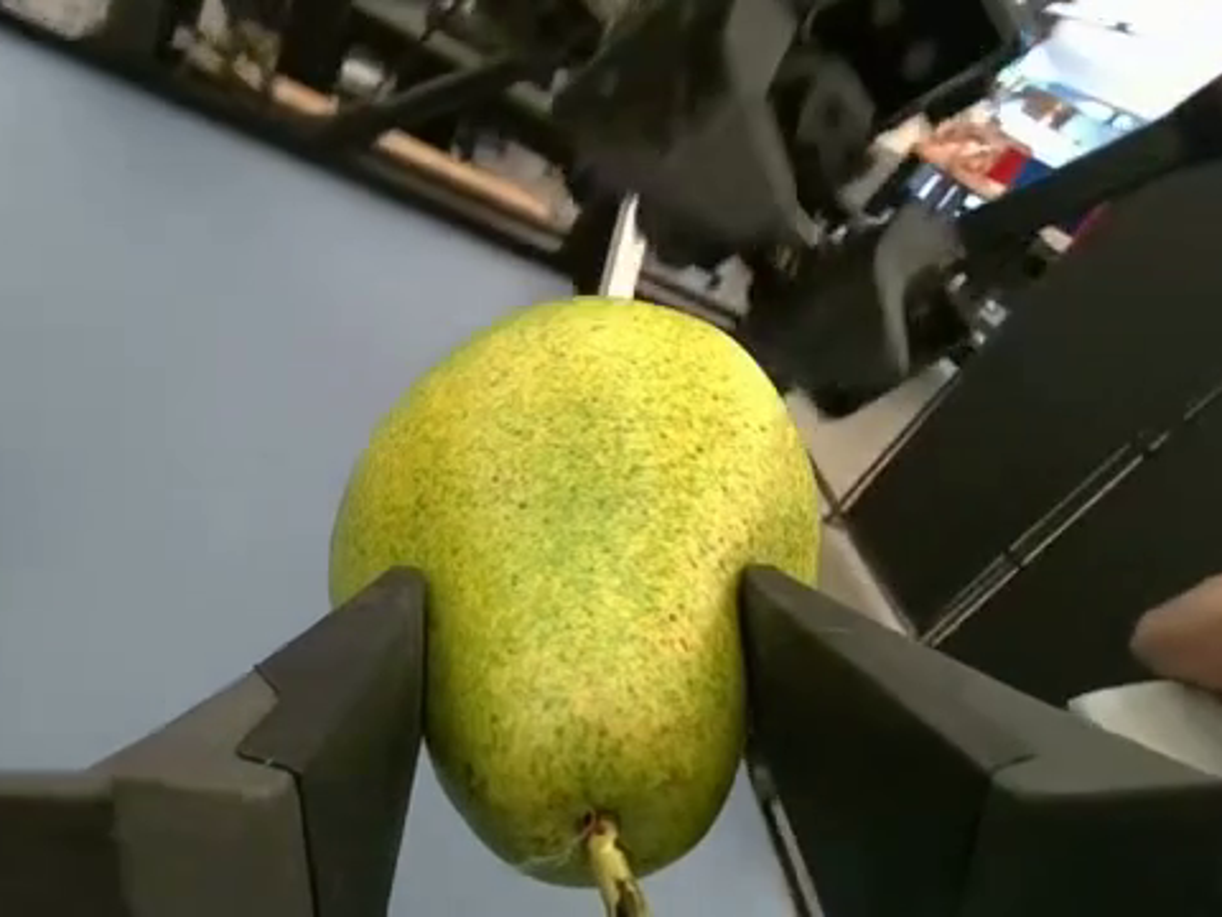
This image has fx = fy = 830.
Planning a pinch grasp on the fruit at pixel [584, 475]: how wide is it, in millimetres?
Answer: 56 millimetres
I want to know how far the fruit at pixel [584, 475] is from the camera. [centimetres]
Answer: 9.9 centimetres
